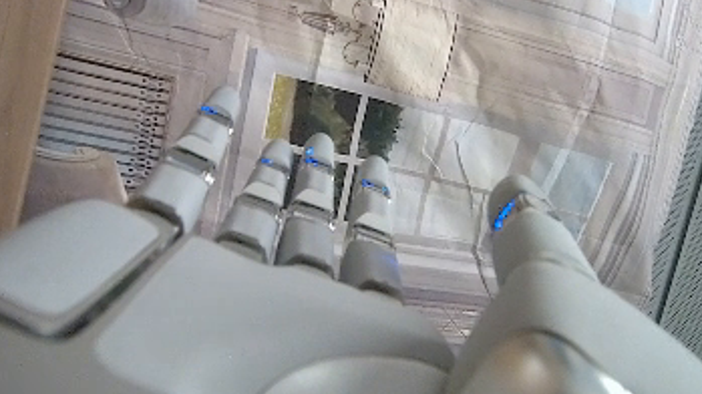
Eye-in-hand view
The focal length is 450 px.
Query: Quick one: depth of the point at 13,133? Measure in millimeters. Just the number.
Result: 435
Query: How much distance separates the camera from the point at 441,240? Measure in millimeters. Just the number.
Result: 696
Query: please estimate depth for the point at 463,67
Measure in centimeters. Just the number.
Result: 61.2
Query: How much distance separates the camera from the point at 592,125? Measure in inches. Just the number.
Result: 25.3
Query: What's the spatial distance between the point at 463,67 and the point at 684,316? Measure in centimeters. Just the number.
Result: 122.5
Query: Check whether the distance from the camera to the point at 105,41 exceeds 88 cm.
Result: no
